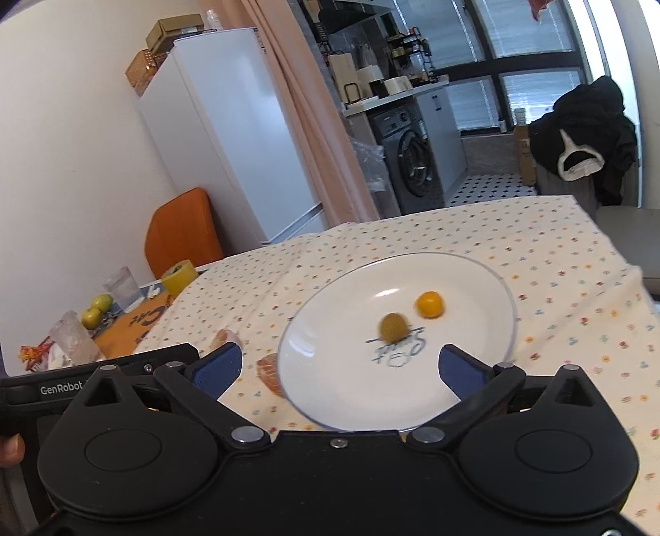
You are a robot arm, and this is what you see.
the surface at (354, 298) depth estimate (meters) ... 0.33
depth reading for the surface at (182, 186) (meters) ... 1.24
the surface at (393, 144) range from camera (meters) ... 1.61
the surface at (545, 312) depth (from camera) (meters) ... 0.23
